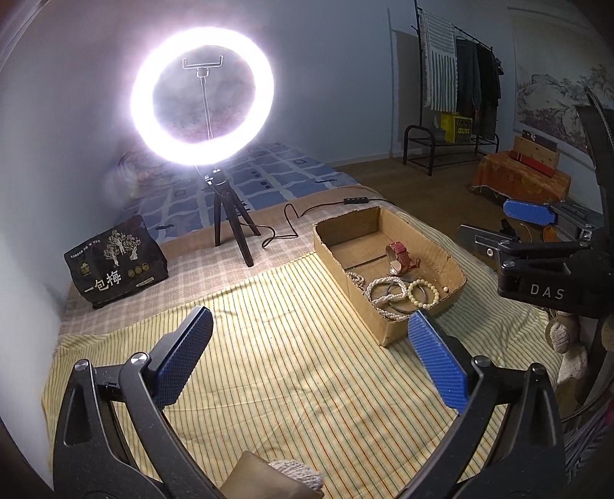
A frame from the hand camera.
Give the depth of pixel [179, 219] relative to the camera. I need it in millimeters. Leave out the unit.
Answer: 695
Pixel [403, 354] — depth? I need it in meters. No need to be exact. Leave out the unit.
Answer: 0.28
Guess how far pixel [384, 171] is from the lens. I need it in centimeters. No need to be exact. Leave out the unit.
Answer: 182
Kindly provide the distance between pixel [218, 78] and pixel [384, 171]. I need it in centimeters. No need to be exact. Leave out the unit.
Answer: 172
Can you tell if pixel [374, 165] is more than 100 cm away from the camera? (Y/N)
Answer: Y
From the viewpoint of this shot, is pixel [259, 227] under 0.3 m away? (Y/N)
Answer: N
